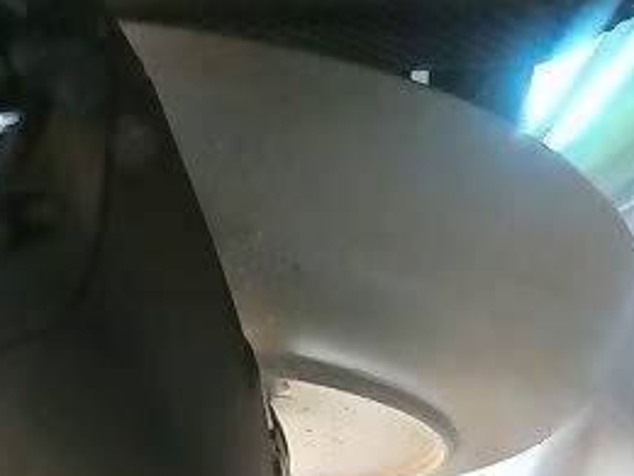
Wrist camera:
- What is the true 3D distance from pixel [264, 350] to pixel [313, 37]?
- 3.6 centimeters.
- Work out whether pixel [45, 303] or pixel [406, 103] is the more distant one.
- Pixel [406, 103].
- distance from camera to pixel [113, 467]?
- 6.0 centimeters.
- What is the distance between pixel [406, 103] and pixel [113, 467], measured point to point?
- 4.5 centimeters.
